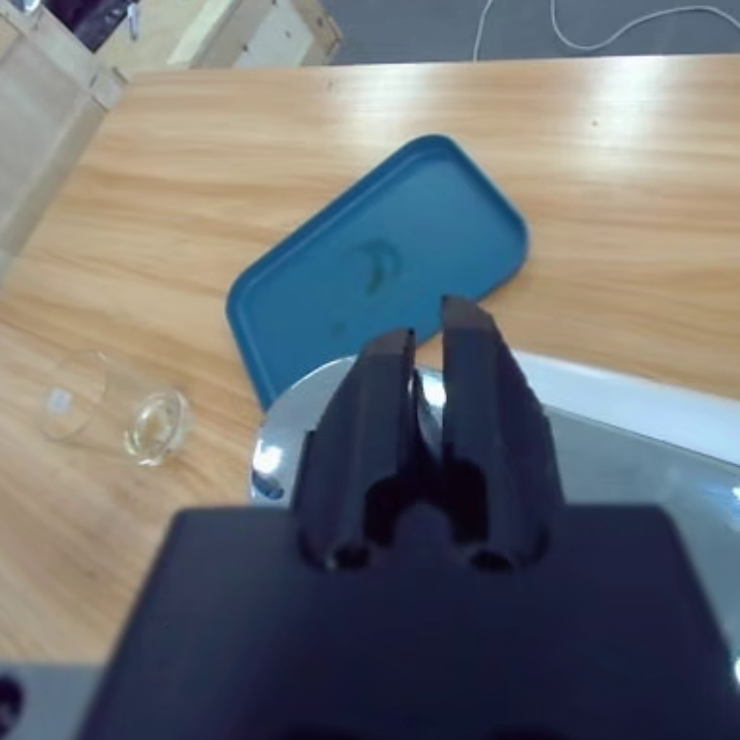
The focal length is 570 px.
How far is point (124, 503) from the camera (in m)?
0.453
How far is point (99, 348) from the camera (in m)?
0.538
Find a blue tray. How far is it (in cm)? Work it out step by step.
Location: (422, 232)
Endpoints: (247, 369), (491, 186)
Apparent span = √((491 - 247)² + (369 - 186)²) = 305 px
True span ≈ 23.1 cm
Distance = focal length × true span / apparent span = 570 × 23.1 / 305 = 43.2 cm
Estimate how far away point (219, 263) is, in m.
0.513
